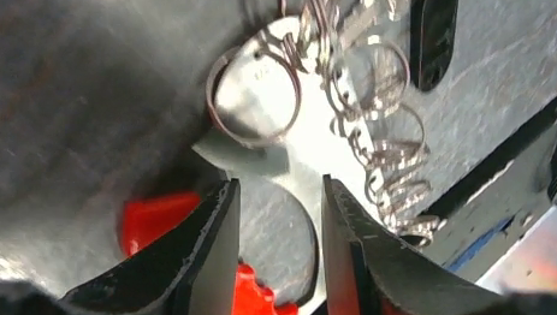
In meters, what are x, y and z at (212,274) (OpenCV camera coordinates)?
(-0.012, 0.020, 0.092)

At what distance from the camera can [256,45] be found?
0.127 m

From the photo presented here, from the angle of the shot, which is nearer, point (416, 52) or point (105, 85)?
point (105, 85)

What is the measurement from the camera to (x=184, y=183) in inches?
5.46

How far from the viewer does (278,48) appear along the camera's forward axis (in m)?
0.132

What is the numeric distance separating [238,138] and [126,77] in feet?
0.125

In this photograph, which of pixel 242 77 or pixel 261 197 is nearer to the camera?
pixel 242 77

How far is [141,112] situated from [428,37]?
0.101 metres

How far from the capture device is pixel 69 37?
0.320 ft

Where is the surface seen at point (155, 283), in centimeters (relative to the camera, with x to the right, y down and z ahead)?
(-1.8, 1.8, 7.8)

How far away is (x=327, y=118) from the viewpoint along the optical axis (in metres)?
0.161

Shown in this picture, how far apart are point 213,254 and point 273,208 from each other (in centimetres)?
7.8

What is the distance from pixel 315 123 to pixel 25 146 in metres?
0.083

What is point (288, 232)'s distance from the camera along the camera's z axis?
0.608ft

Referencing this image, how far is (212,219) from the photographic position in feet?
0.360

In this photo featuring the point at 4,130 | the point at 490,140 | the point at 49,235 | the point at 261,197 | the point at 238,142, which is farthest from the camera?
the point at 490,140

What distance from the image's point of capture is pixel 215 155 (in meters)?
0.139

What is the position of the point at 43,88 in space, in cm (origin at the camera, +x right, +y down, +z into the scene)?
(-4.5, -1.3, 10.0)

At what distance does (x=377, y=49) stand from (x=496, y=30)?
2.89 inches

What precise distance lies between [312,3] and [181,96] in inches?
1.65

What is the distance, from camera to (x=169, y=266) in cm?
8.6

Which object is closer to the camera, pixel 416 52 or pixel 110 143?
pixel 110 143

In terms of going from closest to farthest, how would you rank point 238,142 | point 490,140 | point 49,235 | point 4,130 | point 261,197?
point 4,130
point 49,235
point 238,142
point 261,197
point 490,140
